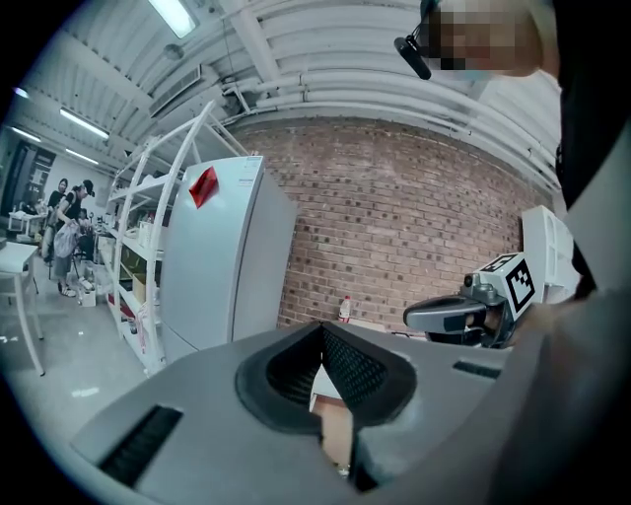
Q: Of the two, point (270, 125) and point (374, 213), which is closest to the camera?
A: point (374, 213)
Q: distance point (403, 248) and point (258, 259)
A: 926 millimetres
Q: Which is further into the scene, point (403, 248) or point (212, 222)?
A: point (403, 248)
Q: Say which is nearer to the lens: point (273, 156) or point (258, 259).
A: point (258, 259)
